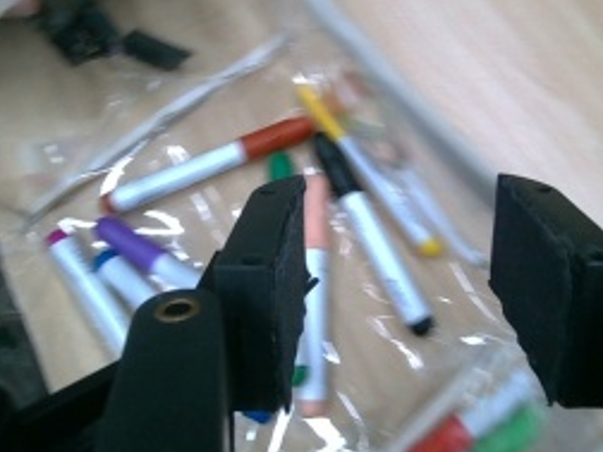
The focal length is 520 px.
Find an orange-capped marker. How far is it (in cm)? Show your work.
Pixel: (283, 135)
Edge pixels: (104, 205), (309, 124)
Size in the image = √((309 − 104)² + (205 − 124)²) = 220 px
Physical size ≈ 13.3 cm
Depth = focal length × physical size / size in the image = 520 × 13.3 / 220 = 31.4 cm
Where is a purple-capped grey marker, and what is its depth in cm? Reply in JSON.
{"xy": [147, 257], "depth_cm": 29.4}
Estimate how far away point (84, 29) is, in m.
0.303
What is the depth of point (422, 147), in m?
0.330
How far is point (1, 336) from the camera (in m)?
0.334
